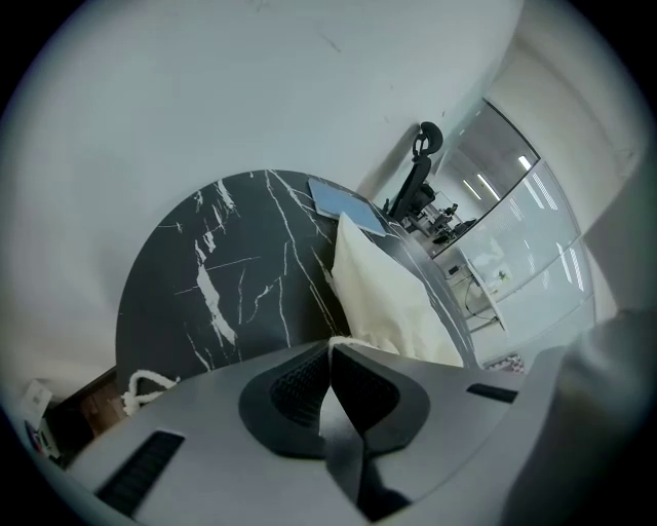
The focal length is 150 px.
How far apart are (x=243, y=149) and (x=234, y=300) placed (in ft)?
0.903

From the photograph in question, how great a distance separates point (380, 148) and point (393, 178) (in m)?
0.625

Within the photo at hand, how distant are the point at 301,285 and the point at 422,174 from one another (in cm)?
81.6

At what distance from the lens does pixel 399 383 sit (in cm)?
5.3

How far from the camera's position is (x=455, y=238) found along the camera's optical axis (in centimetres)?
167.4

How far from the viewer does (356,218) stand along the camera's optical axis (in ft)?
1.200

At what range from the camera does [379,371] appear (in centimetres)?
6.5

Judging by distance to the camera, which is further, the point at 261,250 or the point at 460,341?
the point at 460,341

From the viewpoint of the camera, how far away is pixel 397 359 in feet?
0.243

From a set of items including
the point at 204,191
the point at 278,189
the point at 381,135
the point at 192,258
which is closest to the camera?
the point at 192,258

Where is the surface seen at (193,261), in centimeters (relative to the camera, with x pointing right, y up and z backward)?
(-13.4, 0.4, -12.8)

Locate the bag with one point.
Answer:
[386, 298]

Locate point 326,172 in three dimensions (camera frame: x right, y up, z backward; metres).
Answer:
(0.003, 0.320, -0.483)

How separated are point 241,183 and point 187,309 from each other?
230 mm

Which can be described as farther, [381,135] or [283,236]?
[381,135]

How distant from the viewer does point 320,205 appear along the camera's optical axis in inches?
12.20

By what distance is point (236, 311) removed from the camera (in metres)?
0.127

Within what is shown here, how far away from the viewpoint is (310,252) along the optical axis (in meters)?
0.225
